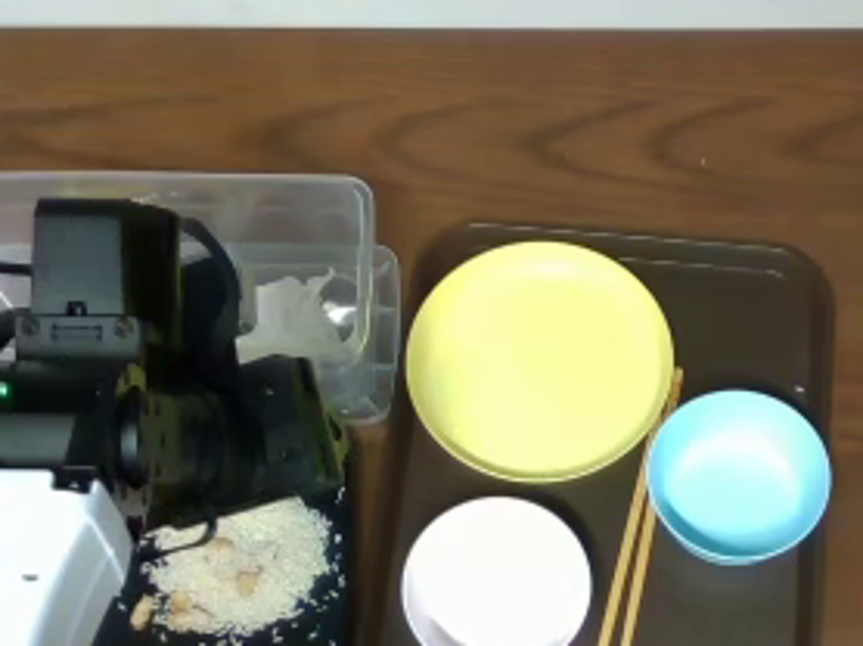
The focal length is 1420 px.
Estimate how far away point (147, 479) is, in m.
0.54
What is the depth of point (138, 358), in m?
0.57
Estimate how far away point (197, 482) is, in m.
0.65
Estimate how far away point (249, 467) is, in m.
0.68
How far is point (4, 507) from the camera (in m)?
0.49
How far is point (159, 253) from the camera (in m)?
0.60
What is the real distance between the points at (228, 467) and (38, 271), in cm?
13.0
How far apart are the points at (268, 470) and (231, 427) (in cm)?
3.4
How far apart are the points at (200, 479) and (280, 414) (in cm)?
5.8
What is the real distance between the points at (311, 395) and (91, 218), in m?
0.16
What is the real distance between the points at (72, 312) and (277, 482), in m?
0.14
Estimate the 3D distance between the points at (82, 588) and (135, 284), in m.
0.15
